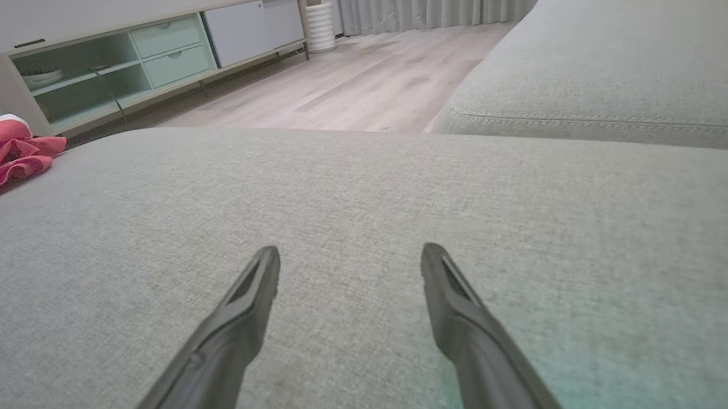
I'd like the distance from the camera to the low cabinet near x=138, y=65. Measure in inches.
Maybe 70.5 inches.
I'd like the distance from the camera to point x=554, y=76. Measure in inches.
Maybe 16.4 inches.
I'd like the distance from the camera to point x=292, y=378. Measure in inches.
Maybe 3.8 inches.
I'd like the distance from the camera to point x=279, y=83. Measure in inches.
Maybe 90.8 inches.
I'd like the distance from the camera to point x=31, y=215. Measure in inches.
Maybe 9.2 inches.
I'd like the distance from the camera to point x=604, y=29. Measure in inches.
Maybe 21.0 inches.
